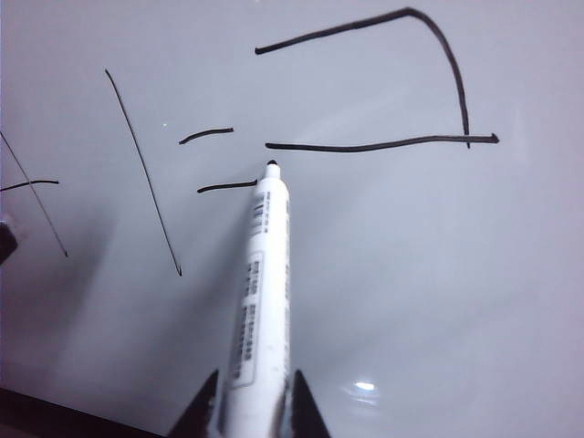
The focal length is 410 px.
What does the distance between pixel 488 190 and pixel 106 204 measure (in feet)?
0.691

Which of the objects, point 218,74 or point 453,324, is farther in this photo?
point 453,324

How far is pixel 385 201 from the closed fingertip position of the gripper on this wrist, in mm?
110

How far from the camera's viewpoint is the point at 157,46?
18.1cm

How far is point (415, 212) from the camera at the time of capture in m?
0.182

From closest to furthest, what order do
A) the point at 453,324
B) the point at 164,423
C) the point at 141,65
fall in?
the point at 141,65 → the point at 453,324 → the point at 164,423

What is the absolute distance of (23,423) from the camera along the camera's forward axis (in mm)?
496

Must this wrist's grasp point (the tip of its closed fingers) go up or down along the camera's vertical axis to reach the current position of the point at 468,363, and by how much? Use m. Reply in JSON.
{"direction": "down", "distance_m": 0.041}

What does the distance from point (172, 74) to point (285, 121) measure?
0.182 feet

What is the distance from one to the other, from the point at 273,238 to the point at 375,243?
0.079m

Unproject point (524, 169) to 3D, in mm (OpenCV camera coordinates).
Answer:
(85, -18, 156)

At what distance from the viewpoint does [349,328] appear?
24.0 cm

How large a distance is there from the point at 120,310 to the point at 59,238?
7.0 centimetres

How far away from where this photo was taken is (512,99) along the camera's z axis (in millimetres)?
144

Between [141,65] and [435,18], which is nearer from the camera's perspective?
[435,18]

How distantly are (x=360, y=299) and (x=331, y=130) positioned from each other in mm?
96

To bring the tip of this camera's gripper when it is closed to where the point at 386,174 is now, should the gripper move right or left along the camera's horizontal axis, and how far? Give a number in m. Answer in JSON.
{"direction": "right", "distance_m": 0.047}

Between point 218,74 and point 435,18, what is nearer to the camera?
point 435,18

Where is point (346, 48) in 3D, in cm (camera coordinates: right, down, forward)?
(1.8, -6.2, 15.4)

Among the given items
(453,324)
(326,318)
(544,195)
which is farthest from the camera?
(326,318)

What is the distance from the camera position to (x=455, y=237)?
7.17 inches

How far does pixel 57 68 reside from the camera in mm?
207

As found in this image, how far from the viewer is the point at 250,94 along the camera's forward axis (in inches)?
7.01

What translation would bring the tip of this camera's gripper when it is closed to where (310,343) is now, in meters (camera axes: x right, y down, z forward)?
(0.017, 0.042, 0.164)

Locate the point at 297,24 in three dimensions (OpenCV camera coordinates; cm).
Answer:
(0.0, -7.2, 15.5)

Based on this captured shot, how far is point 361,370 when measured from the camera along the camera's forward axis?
257mm

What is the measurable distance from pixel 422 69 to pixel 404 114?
1.7cm
